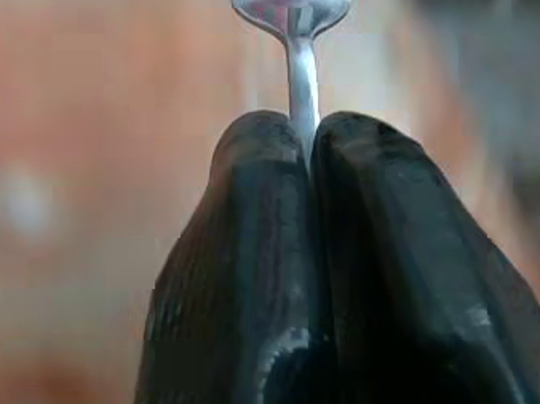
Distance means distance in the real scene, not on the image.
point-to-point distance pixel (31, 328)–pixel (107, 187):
40 mm
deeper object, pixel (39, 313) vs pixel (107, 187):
pixel (107, 187)
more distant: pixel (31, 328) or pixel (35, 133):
pixel (35, 133)
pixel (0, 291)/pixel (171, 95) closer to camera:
pixel (0, 291)
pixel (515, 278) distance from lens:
66 mm
